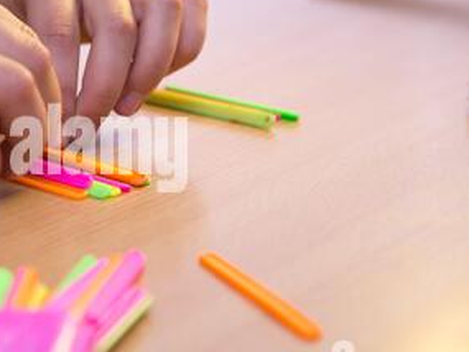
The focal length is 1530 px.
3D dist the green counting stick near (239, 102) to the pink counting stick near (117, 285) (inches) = 8
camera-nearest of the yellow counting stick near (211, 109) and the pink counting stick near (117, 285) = pink counting stick
